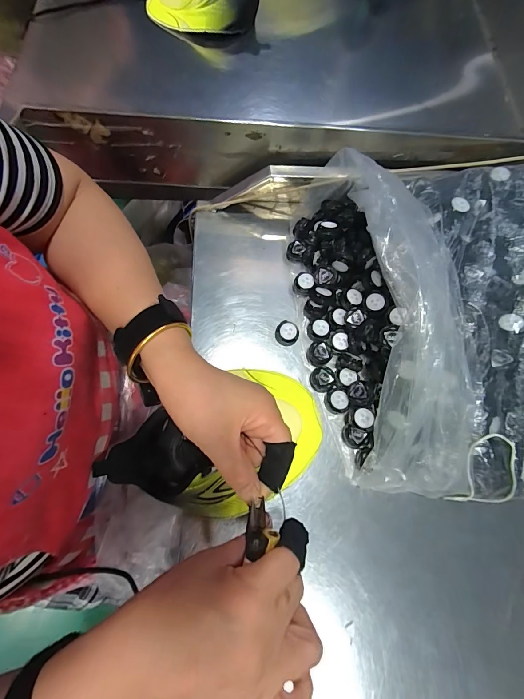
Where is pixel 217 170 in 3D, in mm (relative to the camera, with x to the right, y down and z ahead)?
(-58, -236, 410)

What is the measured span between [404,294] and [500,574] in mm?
300

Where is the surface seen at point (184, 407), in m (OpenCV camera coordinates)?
(-0.056, 0.039, 0.249)

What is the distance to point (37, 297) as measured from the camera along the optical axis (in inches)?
8.72

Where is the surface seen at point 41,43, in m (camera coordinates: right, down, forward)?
(-0.499, -0.691, 0.663)

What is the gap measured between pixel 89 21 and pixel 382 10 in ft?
2.23

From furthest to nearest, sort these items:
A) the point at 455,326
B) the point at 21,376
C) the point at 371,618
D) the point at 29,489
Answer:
the point at 371,618, the point at 455,326, the point at 29,489, the point at 21,376

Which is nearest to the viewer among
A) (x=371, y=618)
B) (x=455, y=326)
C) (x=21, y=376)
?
(x=21, y=376)

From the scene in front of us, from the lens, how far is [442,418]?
338 millimetres

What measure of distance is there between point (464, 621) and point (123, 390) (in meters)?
0.40

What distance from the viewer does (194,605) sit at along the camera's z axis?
0.726 ft

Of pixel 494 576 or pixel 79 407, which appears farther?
pixel 494 576

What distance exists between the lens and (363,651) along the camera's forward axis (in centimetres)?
35.6

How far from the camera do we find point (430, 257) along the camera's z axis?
1.047ft

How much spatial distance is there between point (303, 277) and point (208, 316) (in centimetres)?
12.5

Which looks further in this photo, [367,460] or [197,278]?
[197,278]

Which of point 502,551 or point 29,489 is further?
point 502,551

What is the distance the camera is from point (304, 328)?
0.42 metres

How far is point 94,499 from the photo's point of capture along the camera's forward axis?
1.154ft

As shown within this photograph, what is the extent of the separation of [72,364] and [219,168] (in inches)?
11.95

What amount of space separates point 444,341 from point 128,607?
32.5cm

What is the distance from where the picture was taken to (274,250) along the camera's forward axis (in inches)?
17.77

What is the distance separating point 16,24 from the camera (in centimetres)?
62.4
